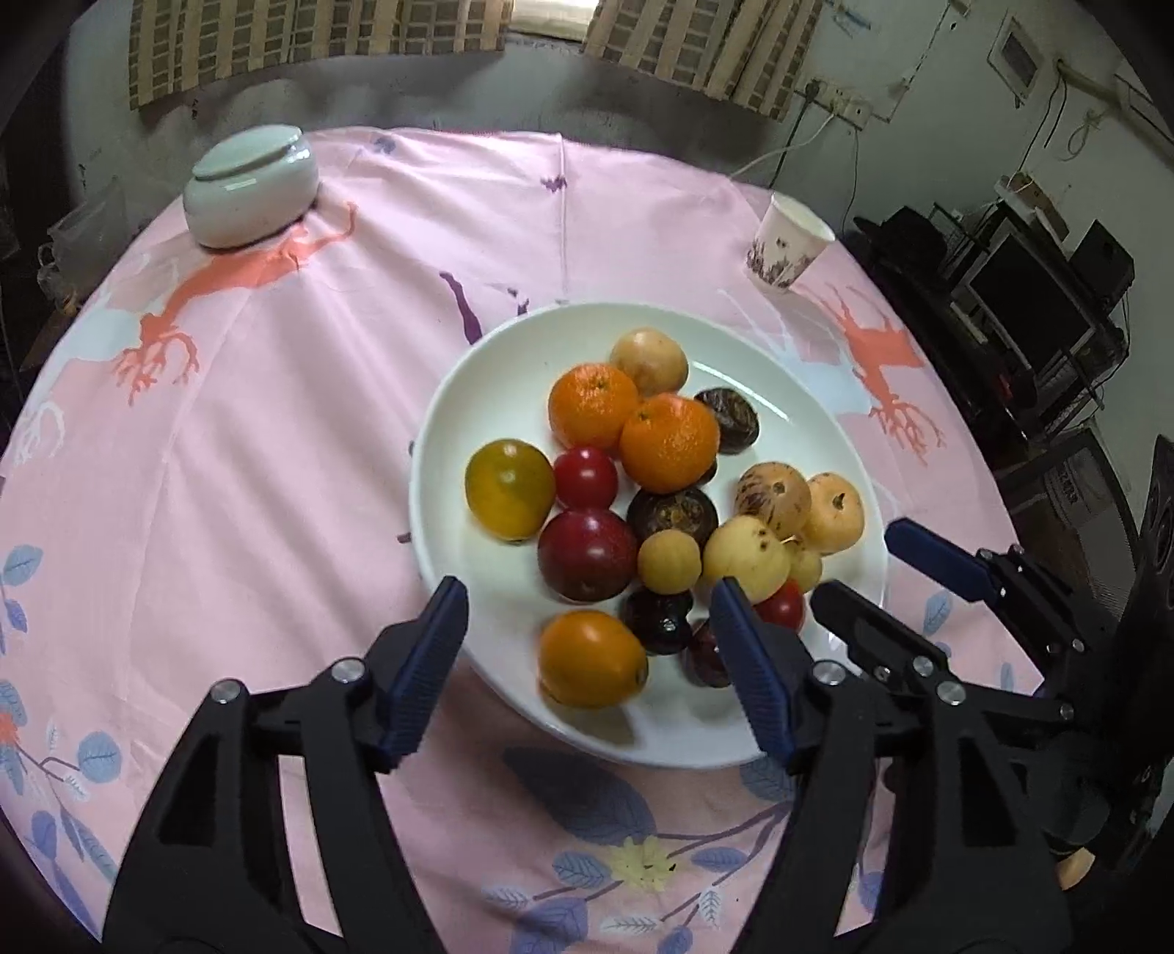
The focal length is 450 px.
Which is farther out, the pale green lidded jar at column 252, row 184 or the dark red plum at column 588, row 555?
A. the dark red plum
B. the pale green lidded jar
B.
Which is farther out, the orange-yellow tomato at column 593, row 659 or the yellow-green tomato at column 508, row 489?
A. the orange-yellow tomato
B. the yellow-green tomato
B.
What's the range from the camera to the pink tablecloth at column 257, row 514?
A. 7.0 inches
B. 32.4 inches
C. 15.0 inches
A.
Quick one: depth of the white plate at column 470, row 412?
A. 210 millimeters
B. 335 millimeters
A.
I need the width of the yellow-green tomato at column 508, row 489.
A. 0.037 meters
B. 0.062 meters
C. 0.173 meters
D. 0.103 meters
A.
